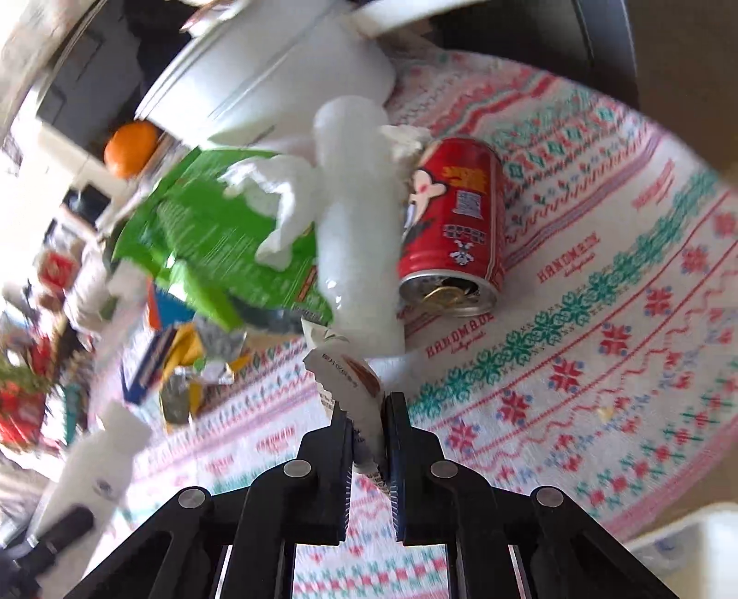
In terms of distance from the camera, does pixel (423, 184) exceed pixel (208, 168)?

No.

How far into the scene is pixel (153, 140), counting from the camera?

35.3 cm.

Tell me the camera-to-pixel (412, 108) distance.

27.9 cm.

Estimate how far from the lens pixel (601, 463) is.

11.0 cm.

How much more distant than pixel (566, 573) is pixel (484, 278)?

10.4 cm.

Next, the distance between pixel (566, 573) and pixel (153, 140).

52.6 cm.

